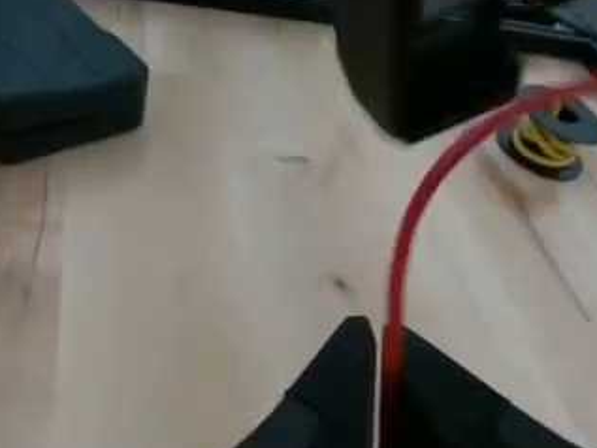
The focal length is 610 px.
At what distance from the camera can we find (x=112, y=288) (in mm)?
269

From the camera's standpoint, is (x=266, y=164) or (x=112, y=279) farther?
(x=266, y=164)

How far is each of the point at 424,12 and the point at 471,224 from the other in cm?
29.4

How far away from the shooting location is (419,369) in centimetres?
8.4

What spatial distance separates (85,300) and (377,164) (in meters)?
0.197

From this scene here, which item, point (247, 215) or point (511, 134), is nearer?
point (247, 215)

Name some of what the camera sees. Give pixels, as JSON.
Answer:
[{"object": "red cord", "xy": [407, 232]}]

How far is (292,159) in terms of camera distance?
0.366 meters

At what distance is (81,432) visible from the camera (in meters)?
0.222

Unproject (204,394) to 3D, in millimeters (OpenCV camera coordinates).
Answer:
(-37, 68, 243)

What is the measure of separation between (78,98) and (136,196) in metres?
0.055

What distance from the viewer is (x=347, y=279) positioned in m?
0.306

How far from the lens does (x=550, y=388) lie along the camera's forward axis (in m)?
0.287

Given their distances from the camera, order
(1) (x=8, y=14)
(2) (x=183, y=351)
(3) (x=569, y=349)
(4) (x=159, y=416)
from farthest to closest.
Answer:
(1) (x=8, y=14)
(3) (x=569, y=349)
(2) (x=183, y=351)
(4) (x=159, y=416)

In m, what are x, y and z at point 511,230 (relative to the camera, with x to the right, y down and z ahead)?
(0.130, 0.004, 0.368)

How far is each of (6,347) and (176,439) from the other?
7.6 centimetres

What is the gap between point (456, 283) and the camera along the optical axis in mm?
324

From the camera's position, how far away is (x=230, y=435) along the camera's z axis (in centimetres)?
23.3
